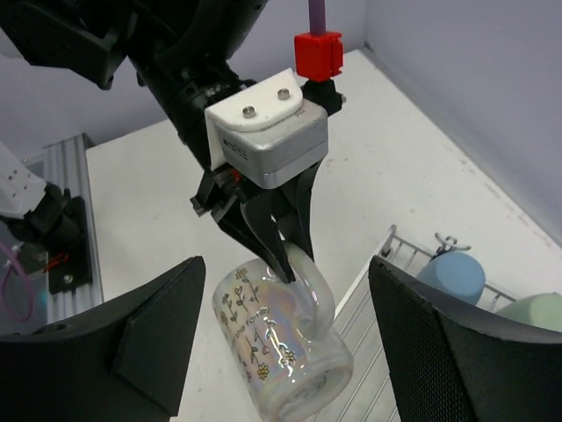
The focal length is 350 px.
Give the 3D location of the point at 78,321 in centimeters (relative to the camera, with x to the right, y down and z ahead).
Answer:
(-4.9, 2.4, 8.0)

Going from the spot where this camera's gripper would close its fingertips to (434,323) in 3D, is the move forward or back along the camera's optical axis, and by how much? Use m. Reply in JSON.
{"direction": "back", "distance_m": 0.069}

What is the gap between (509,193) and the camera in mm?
598

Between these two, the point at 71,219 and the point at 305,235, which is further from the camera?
the point at 71,219

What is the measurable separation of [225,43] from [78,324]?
0.562ft

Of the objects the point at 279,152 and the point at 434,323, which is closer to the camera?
the point at 434,323

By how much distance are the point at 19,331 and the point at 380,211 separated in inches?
24.82

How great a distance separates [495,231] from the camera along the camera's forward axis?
560 millimetres

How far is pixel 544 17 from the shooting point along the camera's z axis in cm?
46.6

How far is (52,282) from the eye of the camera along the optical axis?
1.905ft

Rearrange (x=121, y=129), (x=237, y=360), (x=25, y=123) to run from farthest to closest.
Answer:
(x=121, y=129), (x=25, y=123), (x=237, y=360)

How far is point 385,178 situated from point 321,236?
0.557 ft

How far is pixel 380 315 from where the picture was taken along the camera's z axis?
129 mm

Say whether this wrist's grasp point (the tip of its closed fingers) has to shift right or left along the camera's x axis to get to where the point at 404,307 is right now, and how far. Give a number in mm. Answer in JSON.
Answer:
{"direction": "right", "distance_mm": 36}

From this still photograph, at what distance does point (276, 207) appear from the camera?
0.27m

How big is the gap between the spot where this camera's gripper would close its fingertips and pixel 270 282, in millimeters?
151

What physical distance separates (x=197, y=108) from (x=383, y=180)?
1.586ft

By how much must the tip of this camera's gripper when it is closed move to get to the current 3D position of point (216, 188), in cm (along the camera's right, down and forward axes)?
(-4.8, -3.7, 9.0)

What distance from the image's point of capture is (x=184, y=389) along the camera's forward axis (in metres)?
0.48

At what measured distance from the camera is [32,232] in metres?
0.52

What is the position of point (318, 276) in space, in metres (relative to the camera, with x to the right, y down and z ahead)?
(0.023, 0.045, 0.261)

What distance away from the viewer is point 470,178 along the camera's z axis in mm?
621

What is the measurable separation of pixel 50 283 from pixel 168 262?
201 mm

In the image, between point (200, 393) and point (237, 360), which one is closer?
point (237, 360)

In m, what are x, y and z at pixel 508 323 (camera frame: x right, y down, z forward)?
(0.049, 0.024, 0.075)

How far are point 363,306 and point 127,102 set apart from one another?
66.9cm

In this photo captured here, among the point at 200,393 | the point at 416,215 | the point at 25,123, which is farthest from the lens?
the point at 25,123
